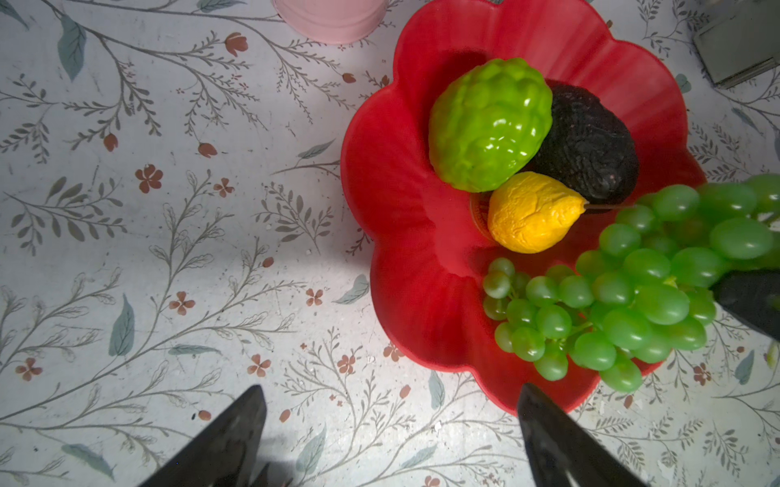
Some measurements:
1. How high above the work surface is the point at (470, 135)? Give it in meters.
0.061 metres
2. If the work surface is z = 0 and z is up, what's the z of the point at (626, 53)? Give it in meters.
0.048 metres
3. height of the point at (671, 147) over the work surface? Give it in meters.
0.045 metres
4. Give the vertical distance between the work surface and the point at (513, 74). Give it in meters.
0.072 metres
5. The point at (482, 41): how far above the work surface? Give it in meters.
0.036 metres
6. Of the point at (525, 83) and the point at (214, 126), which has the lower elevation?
the point at (214, 126)
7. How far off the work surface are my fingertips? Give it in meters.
0.104 metres
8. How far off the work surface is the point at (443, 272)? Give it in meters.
0.000 metres
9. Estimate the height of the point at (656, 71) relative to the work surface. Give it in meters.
0.049 metres
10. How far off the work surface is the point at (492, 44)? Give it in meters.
0.034 metres
